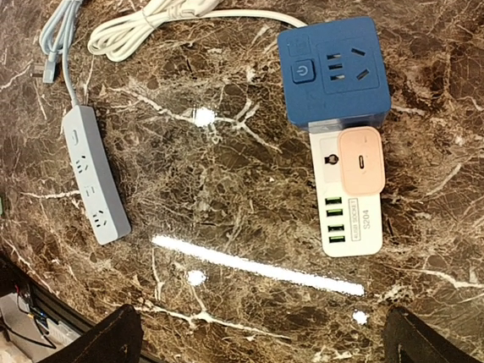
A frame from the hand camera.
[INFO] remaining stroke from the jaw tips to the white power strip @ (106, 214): 19.1 centimeters
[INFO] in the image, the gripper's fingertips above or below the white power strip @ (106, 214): below
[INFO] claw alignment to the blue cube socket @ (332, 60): 3.8 centimeters to the right / 8.2 centimeters up
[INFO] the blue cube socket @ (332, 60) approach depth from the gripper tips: 10.2 centimeters
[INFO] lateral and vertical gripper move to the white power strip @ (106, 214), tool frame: 18.2 centimeters to the left / 7.9 centimeters down
